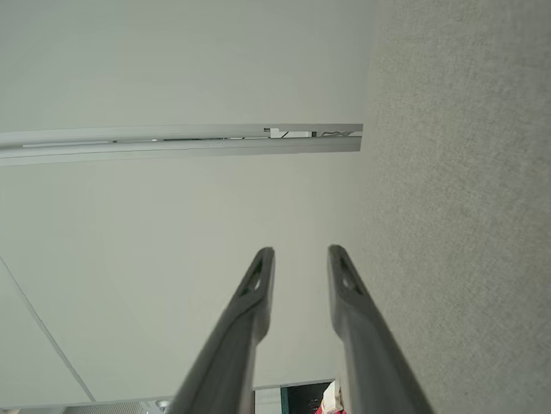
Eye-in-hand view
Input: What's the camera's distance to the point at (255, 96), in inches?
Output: 26.3 in
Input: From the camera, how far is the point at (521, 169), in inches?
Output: 5.0 in
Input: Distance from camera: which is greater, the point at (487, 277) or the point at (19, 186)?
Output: the point at (19, 186)
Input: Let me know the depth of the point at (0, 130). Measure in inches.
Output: 26.8 in
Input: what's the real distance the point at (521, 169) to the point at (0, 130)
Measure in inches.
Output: 37.0 in
